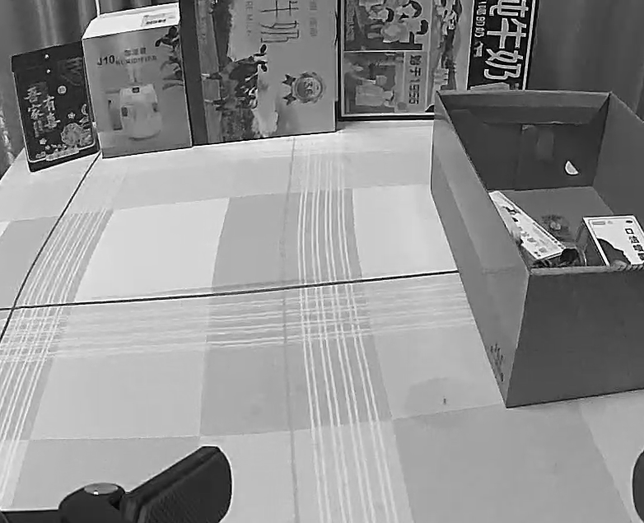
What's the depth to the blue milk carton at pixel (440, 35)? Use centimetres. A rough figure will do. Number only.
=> 82
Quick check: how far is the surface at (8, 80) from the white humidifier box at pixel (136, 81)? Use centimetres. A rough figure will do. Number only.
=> 114
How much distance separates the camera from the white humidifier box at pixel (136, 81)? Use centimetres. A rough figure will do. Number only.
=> 79
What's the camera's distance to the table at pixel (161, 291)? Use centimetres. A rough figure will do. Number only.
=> 60
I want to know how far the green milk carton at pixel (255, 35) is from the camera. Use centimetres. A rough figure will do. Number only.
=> 77
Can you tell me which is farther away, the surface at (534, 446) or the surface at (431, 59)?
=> surface at (431, 59)
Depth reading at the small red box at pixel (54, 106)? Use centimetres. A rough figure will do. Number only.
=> 80
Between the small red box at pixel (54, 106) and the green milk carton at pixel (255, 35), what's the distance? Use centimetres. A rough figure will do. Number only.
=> 30
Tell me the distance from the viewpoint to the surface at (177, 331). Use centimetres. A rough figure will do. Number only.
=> 55
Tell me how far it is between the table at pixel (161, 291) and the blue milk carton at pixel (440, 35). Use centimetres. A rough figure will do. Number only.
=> 52
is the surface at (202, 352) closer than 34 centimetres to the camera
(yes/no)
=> no
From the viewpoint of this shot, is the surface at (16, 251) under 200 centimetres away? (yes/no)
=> yes
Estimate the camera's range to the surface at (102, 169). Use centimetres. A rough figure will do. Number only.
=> 82
